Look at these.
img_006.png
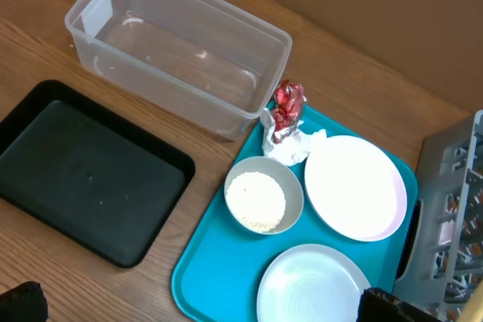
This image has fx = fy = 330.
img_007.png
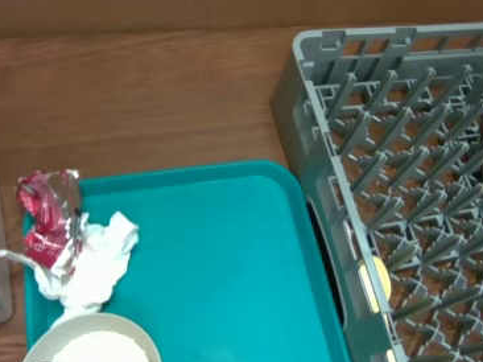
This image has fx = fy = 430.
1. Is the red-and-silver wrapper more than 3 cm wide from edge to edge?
Yes
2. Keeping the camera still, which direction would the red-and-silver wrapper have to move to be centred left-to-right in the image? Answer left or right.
Right
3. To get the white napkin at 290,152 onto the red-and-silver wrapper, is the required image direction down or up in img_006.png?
Up
